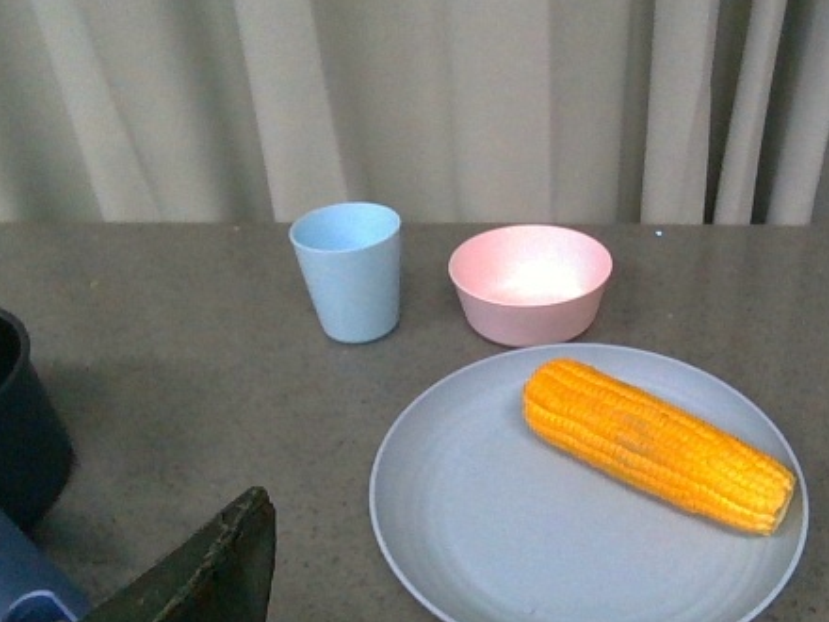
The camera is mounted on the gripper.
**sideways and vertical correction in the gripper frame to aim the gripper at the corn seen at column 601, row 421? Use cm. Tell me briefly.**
Go 3.5 centimetres to the right and 17.2 centimetres down.

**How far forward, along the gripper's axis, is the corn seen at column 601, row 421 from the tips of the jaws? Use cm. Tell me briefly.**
The corn seen at column 601, row 421: 25.2 centimetres.

